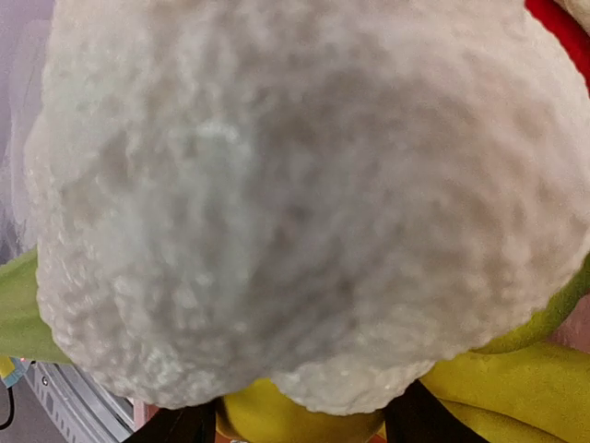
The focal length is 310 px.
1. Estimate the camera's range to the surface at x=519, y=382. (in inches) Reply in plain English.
I'd estimate 3.6 inches.
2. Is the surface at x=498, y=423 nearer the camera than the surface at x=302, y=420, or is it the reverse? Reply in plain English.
The nearer one is the surface at x=302, y=420.
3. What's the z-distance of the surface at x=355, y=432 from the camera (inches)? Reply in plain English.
Roughly 3.0 inches.
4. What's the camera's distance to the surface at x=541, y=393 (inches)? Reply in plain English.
Maybe 3.3 inches.
